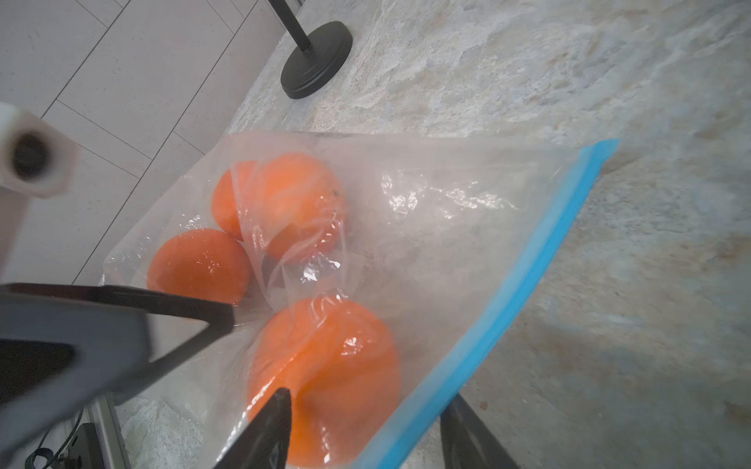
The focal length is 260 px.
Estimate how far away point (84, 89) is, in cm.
39.6
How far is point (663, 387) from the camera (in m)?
0.111
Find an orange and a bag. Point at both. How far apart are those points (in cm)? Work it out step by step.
Orange: pixel (199, 266), depth ≈ 19.0 cm
Bag: pixel (400, 238), depth ≈ 20.2 cm
Offset in the image plane ≈ 14.7 cm
Depth offset = 20.2 - 19.0 = 1.2 cm
Distance = √(offset in the image plane² + depth offset²) = √(14.7² + 1.2²) = 14.7 cm
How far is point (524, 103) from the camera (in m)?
0.196
